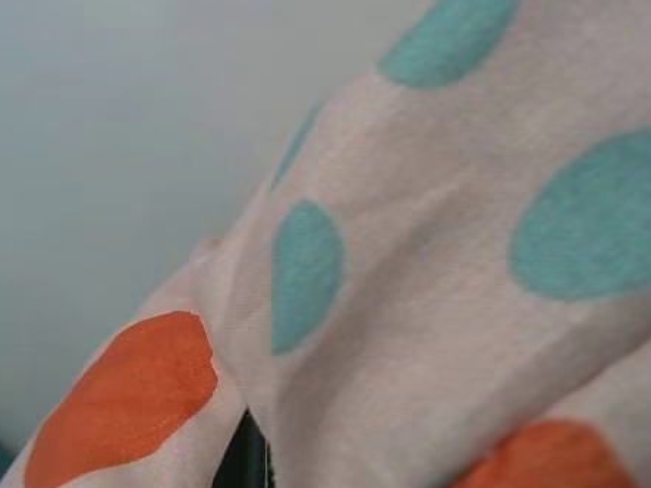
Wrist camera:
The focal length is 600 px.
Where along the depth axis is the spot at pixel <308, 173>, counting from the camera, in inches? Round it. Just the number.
3
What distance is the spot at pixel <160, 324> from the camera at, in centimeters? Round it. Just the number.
12
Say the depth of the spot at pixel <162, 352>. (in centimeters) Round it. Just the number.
11
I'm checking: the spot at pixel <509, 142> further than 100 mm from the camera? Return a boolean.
False
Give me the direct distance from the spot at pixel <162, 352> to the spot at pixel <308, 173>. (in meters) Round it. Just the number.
0.06
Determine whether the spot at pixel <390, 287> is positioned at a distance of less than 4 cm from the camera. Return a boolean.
False
